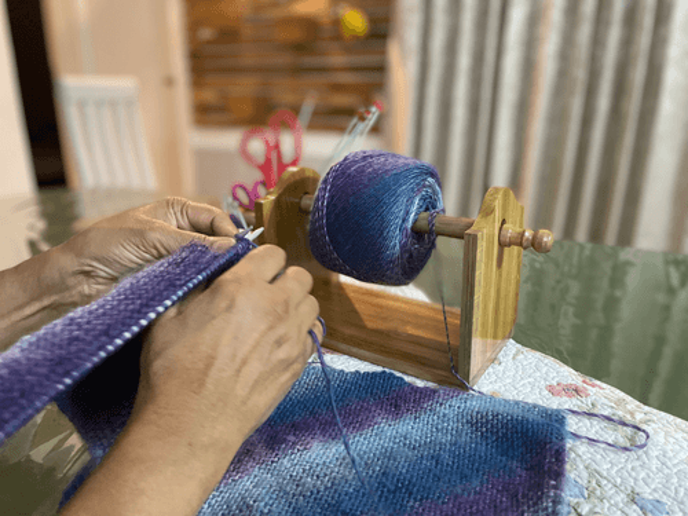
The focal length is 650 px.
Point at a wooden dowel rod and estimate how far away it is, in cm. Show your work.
Pixel: (458, 229)
Edges: (246, 212), (552, 240)
Span in the image = √((552 − 246)² + (240 − 212)²) = 307 px
Actual span ≈ 23.2 cm
Distance from the camera = focal length × actual span ÷ span in the image = 650 × 23.2 ÷ 307 = 49.1 cm
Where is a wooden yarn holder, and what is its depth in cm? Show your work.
Pixel: (406, 317)
Edges: (260, 242), (513, 311)
Span in the image = √((513 − 260)² + (311 − 242)²) = 262 px
Actual span ≈ 21.3 cm
Distance from the camera = focal length × actual span ÷ span in the image = 650 × 21.3 ÷ 262 = 52.8 cm
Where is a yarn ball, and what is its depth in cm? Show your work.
Pixel: (374, 216)
Edges: (346, 274), (403, 156)
Span in the image = √((403 − 346)² + (274 − 156)²) = 131 px
Actual span ≈ 10.8 cm
Distance from the camera = focal length × actual span ÷ span in the image = 650 × 10.8 ÷ 131 = 53.6 cm
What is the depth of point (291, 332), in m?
0.394
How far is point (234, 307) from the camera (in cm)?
37.9
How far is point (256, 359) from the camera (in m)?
0.377
